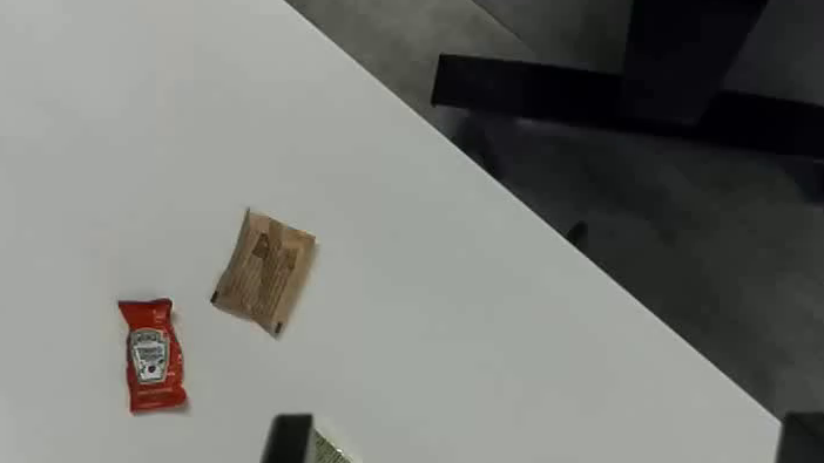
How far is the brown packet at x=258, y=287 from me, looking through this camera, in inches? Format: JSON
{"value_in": 20.3}

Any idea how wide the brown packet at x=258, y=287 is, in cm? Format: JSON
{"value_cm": 4.8}

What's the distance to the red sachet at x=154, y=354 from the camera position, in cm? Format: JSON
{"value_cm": 53.5}

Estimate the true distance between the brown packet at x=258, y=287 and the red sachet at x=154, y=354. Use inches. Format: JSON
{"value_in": 3.2}

